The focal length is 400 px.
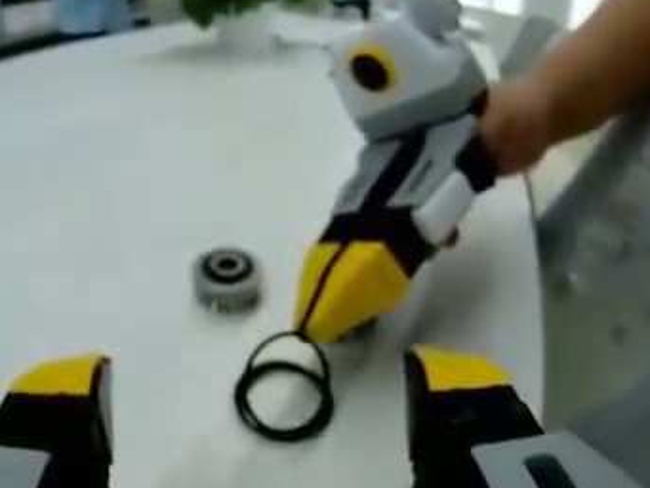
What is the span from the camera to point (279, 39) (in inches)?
41.73

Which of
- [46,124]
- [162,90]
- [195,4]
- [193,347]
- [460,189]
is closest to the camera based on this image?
[460,189]

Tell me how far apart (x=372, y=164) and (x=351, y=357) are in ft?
0.36

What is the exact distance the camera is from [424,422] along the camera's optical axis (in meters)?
0.09

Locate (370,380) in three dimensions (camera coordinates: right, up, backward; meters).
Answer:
(0.026, -0.072, -0.206)

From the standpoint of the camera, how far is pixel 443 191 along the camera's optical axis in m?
0.18

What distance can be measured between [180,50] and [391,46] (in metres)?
0.86

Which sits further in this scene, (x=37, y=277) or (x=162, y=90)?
(x=162, y=90)

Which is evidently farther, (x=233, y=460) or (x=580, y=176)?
(x=580, y=176)

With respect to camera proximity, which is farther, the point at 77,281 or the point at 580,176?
the point at 580,176

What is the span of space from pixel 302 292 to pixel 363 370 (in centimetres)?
5.9

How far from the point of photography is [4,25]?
1485 millimetres

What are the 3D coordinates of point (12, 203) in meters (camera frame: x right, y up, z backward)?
(-0.269, 0.025, -0.276)

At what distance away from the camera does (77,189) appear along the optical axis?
310 mm

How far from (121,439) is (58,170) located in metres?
0.29

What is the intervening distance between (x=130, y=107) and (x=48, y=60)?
55.2 centimetres

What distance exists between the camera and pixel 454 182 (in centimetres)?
17.9

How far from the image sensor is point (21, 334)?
0.18 meters

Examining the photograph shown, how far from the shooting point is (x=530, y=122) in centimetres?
23.3

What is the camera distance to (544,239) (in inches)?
13.84

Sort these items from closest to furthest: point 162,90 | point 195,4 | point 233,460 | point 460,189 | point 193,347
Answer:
point 233,460 → point 460,189 → point 193,347 → point 162,90 → point 195,4

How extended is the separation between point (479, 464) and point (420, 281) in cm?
21.3

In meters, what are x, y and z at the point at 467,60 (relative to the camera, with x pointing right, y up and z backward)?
(0.081, 0.094, -0.194)
